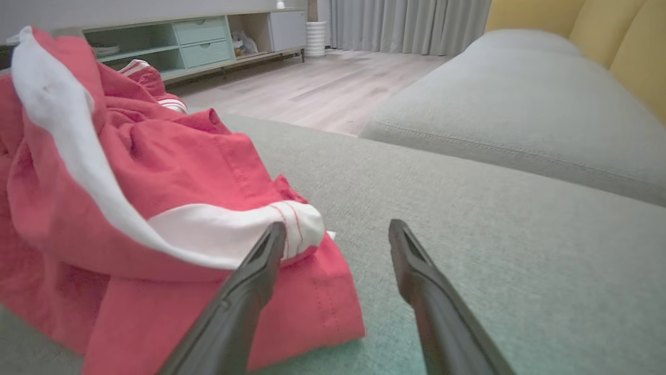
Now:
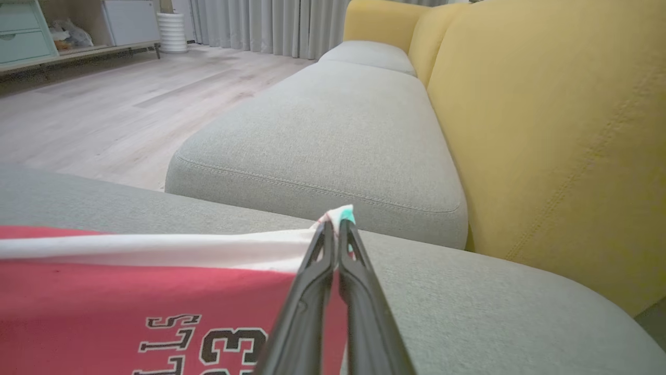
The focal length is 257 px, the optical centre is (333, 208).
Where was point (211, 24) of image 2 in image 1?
[347, 29]
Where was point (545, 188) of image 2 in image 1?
out of view
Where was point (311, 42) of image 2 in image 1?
[444, 38]
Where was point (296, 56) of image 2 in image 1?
[426, 53]
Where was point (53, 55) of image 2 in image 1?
[232, 60]
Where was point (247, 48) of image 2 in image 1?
[377, 49]
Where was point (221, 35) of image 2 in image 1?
[354, 39]
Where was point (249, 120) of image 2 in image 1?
[434, 92]
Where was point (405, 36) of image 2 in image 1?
[564, 21]
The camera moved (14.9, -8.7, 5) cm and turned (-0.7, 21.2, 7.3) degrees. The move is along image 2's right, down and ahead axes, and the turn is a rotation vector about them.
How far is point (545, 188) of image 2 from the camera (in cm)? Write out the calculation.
In image 1: out of view, so can't triangulate
Estimated depth ≈ 35.3 cm
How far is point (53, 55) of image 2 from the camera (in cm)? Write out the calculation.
In image 1: (232, 60)
Lens distortion: too large to triangulate
Estimated depth ≈ 153.2 cm
